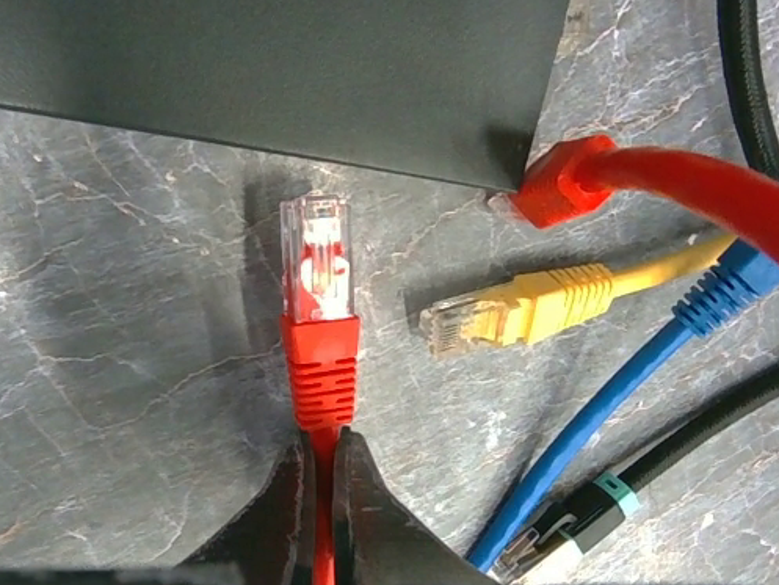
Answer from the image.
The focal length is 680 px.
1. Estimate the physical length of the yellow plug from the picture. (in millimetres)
Roughly 44 mm
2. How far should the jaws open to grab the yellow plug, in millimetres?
Roughly 14 mm
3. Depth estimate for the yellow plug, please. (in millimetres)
Roughly 142 mm
